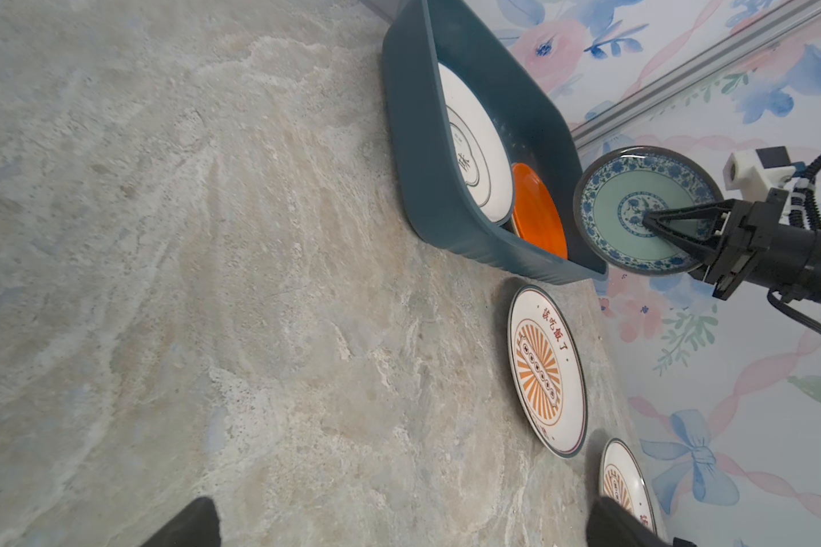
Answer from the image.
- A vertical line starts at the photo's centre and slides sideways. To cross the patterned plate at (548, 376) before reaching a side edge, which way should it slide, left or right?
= right
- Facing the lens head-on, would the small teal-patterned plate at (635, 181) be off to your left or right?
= left
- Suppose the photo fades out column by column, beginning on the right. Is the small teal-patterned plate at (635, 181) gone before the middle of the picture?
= yes
